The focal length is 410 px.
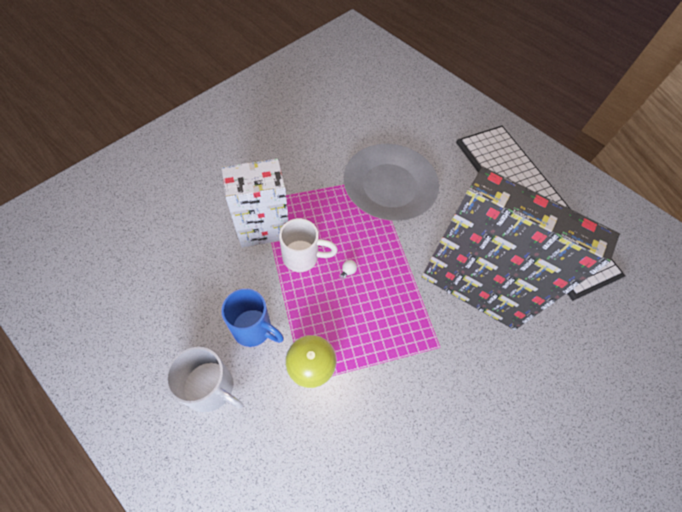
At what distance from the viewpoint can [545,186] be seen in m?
0.907

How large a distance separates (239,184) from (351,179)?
11.26 inches

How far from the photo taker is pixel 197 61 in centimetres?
216.9

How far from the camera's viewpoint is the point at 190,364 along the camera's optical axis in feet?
2.189

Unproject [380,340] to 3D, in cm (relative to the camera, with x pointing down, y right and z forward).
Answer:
(15.0, 7.1, 73.8)

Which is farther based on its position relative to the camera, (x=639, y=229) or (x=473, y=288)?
(x=639, y=229)

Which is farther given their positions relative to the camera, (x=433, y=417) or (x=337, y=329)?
(x=337, y=329)

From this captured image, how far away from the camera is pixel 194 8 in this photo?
7.800ft

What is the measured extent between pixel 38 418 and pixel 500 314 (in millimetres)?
1457

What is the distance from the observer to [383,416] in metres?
0.680

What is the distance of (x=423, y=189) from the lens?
2.926 ft

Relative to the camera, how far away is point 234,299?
26.74 inches

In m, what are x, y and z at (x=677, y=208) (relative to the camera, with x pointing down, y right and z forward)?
(-0.167, 1.189, 1.458)

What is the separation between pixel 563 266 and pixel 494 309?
0.651 feet

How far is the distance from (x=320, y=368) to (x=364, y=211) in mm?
343

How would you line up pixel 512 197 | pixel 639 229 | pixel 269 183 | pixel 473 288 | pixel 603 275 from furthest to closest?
pixel 639 229 → pixel 603 275 → pixel 473 288 → pixel 269 183 → pixel 512 197

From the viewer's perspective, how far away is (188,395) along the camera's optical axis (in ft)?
2.208

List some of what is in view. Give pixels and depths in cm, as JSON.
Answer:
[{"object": "mug", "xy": [302, 240], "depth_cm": 81.6}, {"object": "box", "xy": [516, 250], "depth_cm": 59.5}]
